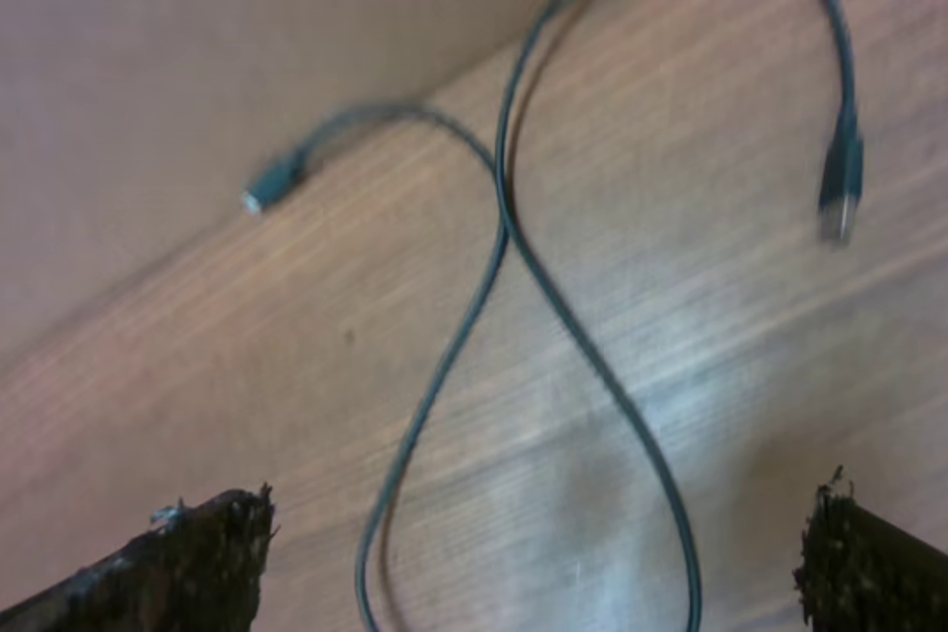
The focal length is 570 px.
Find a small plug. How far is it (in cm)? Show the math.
Location: (841, 181)
Edges: (834, 240), (852, 111)
Size in the image = sqrt((852 - 834)^2 + (240 - 111)^2) = 130 px
Actual size: about 4.9 cm
Depth = focal length * actual size / size in the image = 570 * 4.9 / 130 = 21.5 cm
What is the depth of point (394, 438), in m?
0.24
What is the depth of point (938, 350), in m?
0.19
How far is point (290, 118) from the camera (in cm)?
25.0
